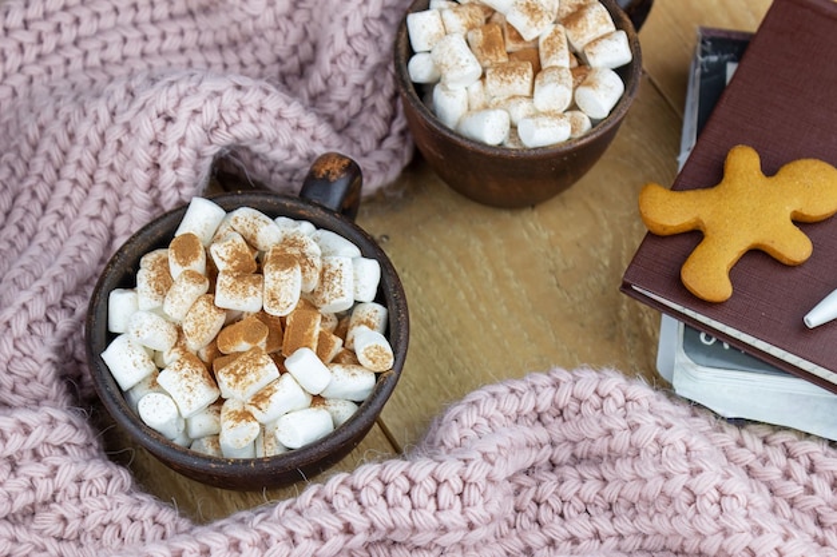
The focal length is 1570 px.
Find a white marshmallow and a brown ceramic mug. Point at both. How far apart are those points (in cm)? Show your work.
White marshmallow: at (278, 398), depth ≈ 52.0 cm
Brown ceramic mug: at (313, 207), depth ≈ 55.3 cm
Gap in the image plane ≈ 6.6 cm
Depth gap = 55.3 - 52.0 = 3.3 cm
Distance = √(gap in the image plane² + depth gap²) = √(6.6² + 3.3²) = 7.4 cm
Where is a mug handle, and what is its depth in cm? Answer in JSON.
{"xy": [334, 183], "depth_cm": 55.9}
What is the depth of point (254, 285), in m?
0.53
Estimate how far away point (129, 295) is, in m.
0.54
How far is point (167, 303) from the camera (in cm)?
53.3
